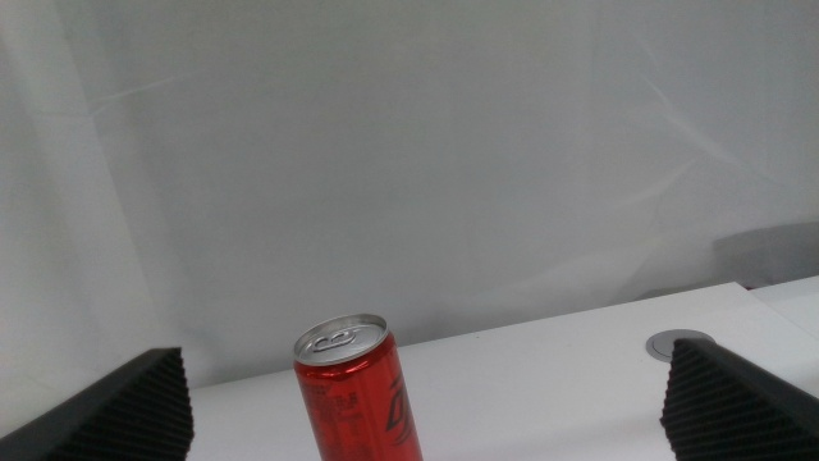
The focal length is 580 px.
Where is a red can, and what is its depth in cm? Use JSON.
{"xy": [356, 396], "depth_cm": 29.5}
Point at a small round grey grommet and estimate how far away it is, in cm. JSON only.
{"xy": [662, 343], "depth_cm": 52.2}
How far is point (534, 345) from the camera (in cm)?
56.8
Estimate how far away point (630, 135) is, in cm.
59.4
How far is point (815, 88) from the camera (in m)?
0.596
